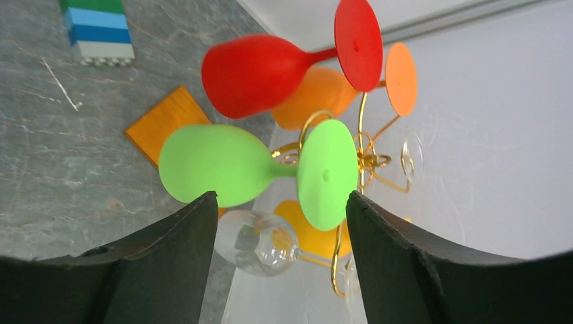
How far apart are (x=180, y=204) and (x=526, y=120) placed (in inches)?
20.96

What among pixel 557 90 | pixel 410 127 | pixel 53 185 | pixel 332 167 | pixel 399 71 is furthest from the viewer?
pixel 410 127

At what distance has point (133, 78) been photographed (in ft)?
1.409

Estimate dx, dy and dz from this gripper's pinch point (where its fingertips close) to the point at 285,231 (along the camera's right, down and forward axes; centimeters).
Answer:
(0.2, 5.9, 17.3)

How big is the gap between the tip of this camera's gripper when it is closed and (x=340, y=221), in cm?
7.8

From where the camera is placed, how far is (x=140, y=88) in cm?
43.7

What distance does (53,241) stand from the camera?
357 millimetres

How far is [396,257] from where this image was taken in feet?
0.273

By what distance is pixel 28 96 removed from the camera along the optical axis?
0.341 meters

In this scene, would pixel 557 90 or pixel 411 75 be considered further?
pixel 557 90

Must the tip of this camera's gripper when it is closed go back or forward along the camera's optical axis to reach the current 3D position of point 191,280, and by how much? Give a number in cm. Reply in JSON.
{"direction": "back", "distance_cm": 4.4}

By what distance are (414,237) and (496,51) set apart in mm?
522

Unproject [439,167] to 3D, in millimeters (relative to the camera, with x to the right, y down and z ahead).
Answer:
(240, 6, 452)

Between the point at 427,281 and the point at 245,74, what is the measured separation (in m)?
0.252

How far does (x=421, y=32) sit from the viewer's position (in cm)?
54.9

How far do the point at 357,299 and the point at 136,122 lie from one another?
430 millimetres

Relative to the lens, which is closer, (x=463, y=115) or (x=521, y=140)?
(x=521, y=140)

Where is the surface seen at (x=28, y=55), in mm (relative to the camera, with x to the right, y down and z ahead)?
(-302, -127, 341)

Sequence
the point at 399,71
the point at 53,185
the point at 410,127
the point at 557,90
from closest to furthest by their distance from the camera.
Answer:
the point at 399,71 → the point at 53,185 → the point at 557,90 → the point at 410,127

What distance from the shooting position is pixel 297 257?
0.303m

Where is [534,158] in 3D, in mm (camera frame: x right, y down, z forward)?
(329, -6, 382)

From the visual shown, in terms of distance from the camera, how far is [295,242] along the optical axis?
30.8cm

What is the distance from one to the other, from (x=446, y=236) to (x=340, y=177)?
0.939 ft

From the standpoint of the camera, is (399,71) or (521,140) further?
(521,140)

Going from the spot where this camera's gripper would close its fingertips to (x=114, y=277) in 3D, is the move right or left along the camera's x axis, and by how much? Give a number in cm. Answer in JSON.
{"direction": "left", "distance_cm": 3.3}

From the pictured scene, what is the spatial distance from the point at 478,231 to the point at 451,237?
34 mm

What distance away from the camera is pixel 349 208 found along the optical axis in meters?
0.141
